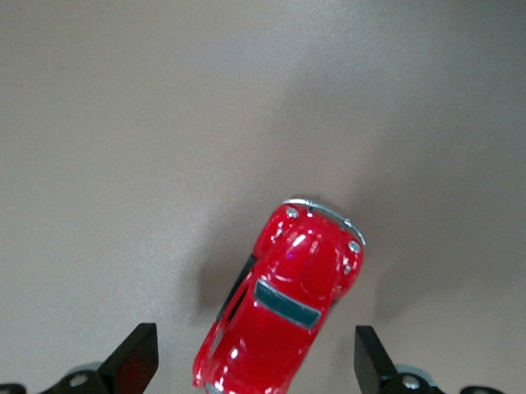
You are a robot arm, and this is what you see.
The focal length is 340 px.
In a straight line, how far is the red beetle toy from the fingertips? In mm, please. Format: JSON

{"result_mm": 47}

